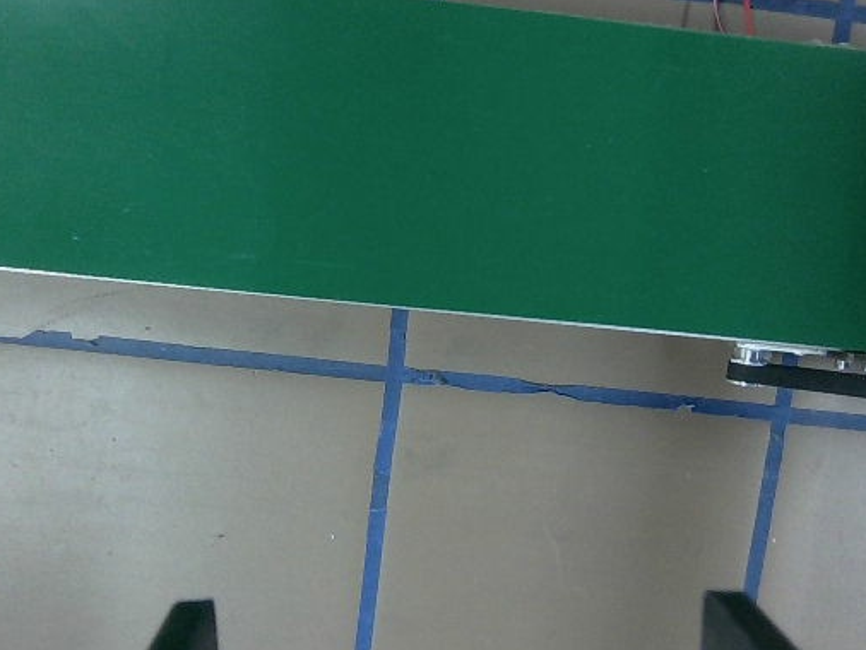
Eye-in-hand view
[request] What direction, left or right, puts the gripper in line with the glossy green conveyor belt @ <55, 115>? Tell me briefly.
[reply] Should be left.
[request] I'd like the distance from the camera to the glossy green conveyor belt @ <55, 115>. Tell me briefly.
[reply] It's 380 mm away.
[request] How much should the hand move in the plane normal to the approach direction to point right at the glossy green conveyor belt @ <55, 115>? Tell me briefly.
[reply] Move the gripper 176 mm left and 138 mm up.
